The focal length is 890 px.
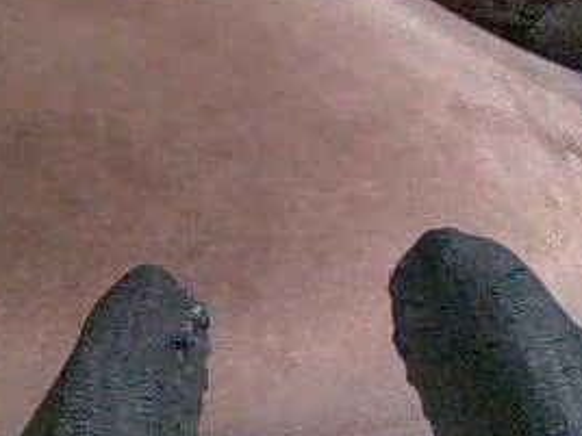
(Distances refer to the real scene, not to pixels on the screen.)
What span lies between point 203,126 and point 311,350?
0.101 m

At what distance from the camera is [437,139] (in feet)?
1.327

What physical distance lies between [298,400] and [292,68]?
16.7 centimetres

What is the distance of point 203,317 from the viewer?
0.327 ft

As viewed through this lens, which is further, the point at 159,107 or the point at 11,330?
the point at 159,107

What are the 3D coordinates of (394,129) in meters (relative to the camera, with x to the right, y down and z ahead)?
(0.045, -0.039, 0.395)

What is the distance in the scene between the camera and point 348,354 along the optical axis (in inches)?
12.26

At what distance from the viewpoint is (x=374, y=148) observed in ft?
1.245

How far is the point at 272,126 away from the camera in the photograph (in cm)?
36.2

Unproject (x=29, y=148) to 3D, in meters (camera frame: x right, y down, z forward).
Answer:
(-0.094, -0.025, 0.307)

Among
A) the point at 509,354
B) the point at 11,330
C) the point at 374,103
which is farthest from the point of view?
the point at 374,103

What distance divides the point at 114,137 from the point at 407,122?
143mm

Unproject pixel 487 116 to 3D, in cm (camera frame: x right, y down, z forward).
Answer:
(9.6, -5.0, 44.2)

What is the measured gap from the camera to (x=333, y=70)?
41.5cm

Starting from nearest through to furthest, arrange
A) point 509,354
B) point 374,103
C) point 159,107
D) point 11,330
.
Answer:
point 509,354 < point 11,330 < point 159,107 < point 374,103

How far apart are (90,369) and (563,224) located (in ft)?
1.188

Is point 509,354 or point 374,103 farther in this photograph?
point 374,103

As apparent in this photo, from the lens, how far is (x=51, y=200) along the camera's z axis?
0.296m

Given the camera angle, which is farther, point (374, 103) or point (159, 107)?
point (374, 103)

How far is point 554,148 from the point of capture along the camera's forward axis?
1.478 feet

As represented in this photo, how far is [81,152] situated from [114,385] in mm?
251

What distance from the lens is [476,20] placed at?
587mm
